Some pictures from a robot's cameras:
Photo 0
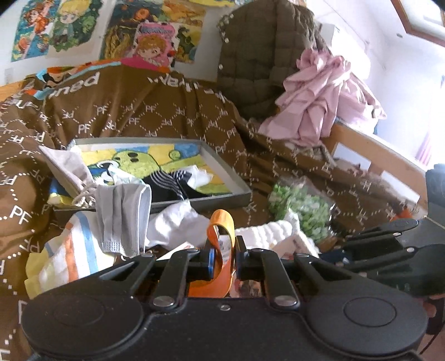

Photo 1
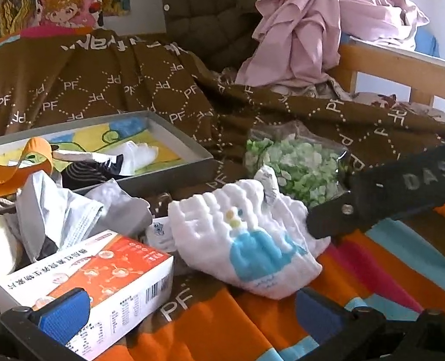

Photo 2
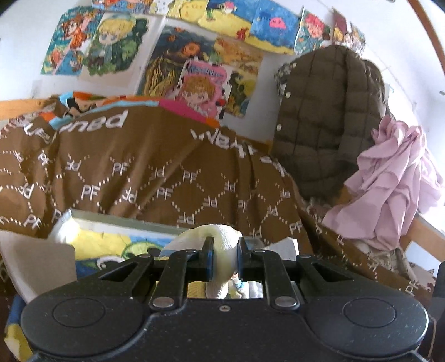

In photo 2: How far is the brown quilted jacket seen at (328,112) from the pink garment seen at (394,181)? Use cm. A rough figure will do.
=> 36 cm
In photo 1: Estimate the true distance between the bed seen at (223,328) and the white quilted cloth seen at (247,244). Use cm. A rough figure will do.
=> 8 cm
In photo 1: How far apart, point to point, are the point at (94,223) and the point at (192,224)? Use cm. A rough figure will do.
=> 11 cm
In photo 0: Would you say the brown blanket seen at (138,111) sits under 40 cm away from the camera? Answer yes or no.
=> no
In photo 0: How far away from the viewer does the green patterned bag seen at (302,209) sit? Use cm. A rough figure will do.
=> 37 cm
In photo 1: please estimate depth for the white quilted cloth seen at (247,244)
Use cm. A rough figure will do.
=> 27 cm
